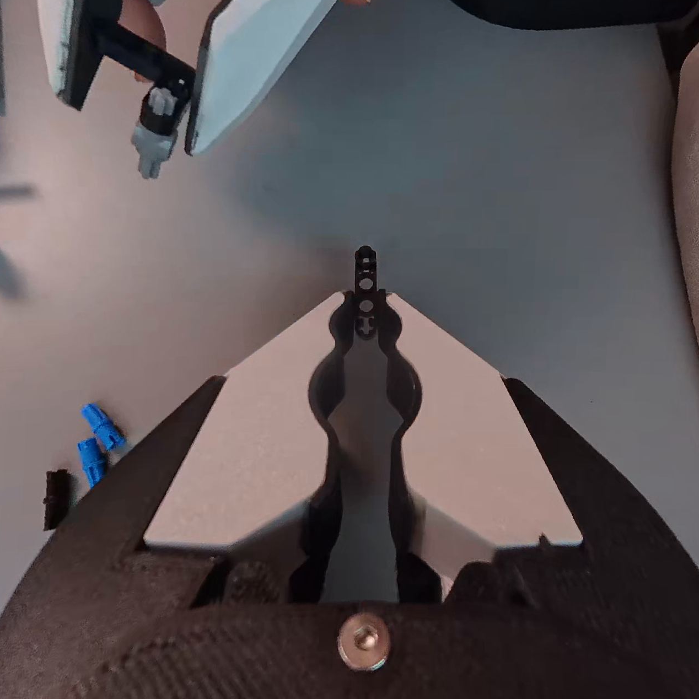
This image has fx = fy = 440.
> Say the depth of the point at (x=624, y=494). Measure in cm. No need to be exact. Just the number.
7
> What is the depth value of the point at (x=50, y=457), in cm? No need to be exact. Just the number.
14
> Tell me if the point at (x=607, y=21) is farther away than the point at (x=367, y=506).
yep
